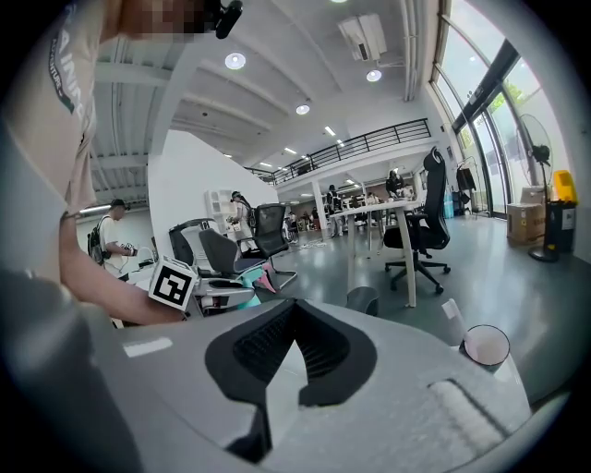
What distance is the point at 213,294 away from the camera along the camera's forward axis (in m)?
0.218

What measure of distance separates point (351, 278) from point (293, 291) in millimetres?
691

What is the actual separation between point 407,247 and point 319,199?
5.376 meters

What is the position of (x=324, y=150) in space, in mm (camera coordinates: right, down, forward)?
(1238, -3648, 5507)

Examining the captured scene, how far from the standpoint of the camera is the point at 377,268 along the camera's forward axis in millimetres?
1503

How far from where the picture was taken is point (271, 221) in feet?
5.232

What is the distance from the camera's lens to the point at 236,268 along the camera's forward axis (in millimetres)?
1112

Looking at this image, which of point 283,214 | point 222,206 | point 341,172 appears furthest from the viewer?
point 341,172

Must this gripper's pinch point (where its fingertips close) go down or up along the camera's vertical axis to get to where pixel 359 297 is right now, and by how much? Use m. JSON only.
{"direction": "down", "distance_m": 0.031}

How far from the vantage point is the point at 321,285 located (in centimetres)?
146.7

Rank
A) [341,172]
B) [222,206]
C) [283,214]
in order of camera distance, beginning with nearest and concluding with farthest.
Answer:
[283,214] < [222,206] < [341,172]

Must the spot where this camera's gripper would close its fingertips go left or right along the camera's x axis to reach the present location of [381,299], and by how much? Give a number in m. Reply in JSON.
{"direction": "right", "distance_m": 0.692}

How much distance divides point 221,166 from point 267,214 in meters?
3.046

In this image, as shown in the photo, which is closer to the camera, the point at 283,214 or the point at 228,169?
the point at 283,214

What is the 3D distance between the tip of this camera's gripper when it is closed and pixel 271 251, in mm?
1463

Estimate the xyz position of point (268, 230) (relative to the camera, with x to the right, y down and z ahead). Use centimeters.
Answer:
(-32.3, -3.7, 159.3)

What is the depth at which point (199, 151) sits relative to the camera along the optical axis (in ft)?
9.234

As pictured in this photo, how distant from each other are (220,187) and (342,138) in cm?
693.5

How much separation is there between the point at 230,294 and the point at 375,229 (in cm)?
430.1

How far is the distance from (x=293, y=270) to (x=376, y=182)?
670.5 centimetres

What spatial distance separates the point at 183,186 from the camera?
233.0cm

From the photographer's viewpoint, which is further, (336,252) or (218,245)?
(336,252)

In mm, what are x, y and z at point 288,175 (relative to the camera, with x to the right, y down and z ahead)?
(-389, -2958, 6844)

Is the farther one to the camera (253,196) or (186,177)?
(253,196)

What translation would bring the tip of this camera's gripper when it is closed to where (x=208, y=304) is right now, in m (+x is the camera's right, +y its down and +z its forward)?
(-0.149, 0.073, 0.103)

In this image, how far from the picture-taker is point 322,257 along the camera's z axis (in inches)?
96.10

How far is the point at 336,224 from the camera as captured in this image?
153.55 inches
